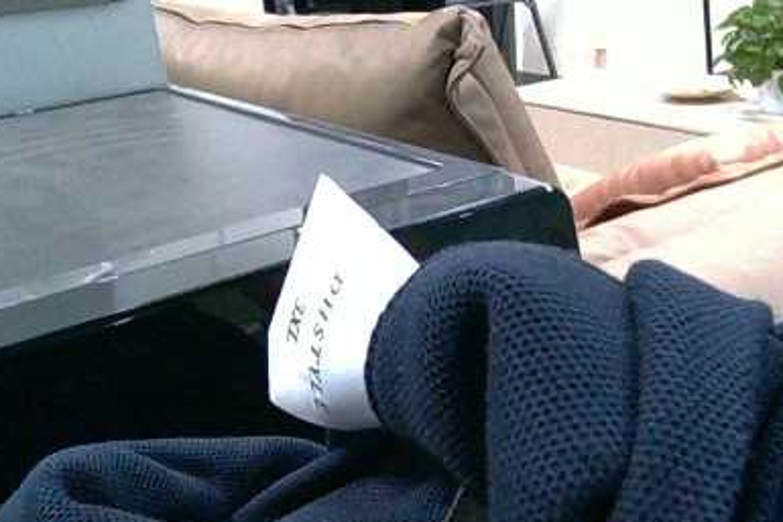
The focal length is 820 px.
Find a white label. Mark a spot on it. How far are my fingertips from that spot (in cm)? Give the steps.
Where the fingertips would meet: pixel (525, 484), depth ≈ 10.2 cm
White label: pixel (346, 273), depth ≈ 11.1 cm
Ahead = object depth - fingertip depth = 11.1 - 10.2 = 0.9 cm
Right of the fingertips ≈ -2.3 cm
Down from the fingertips ≈ -2.7 cm
Total distance = √(ahead² + right² + down²) = √(0.9² + (-2.3)² + (-2.7)²) = 3.7 cm
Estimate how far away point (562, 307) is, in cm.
7.2
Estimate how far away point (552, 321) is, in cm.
7.1
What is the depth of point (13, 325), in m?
0.238
